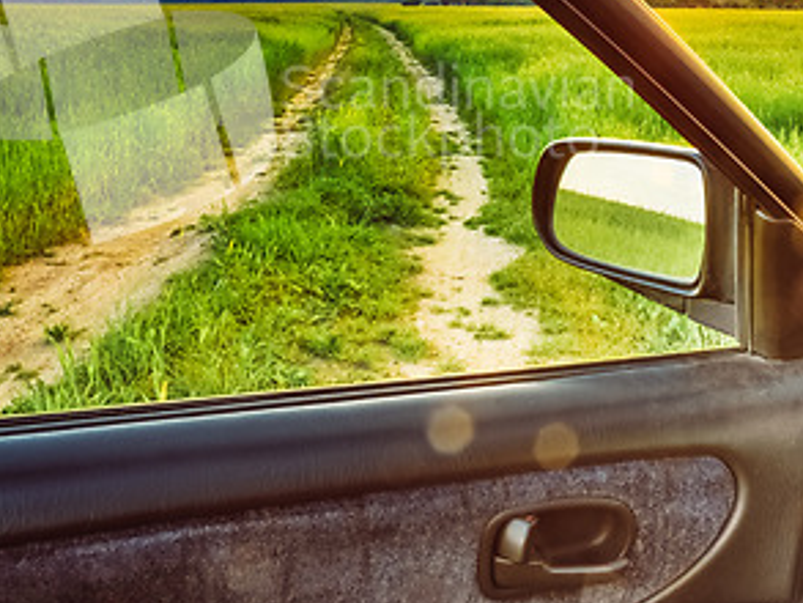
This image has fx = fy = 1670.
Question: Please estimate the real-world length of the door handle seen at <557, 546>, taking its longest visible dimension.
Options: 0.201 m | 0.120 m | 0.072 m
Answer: 0.120 m

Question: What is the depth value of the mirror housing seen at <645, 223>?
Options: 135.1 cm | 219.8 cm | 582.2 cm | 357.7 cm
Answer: 135.1 cm

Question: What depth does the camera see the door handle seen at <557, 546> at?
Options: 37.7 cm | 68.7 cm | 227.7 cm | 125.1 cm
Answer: 125.1 cm

